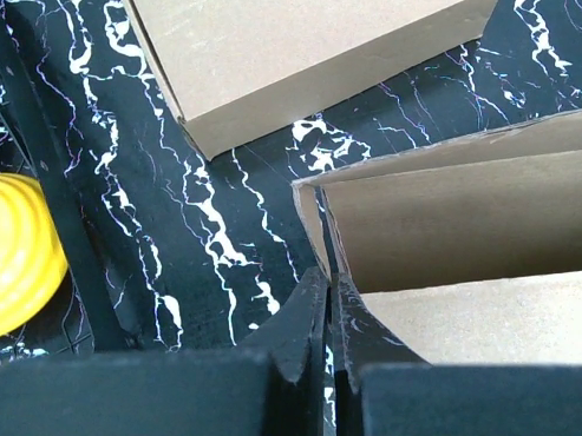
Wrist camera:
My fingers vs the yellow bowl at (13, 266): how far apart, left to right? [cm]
left: 21.1

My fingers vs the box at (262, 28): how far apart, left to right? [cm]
left: 5.6

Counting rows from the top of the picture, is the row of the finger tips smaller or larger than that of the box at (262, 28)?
Larger.

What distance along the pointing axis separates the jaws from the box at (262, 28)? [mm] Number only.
242

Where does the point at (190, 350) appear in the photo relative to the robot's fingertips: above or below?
Below.

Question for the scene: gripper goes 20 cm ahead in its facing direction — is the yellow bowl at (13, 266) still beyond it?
Nope.

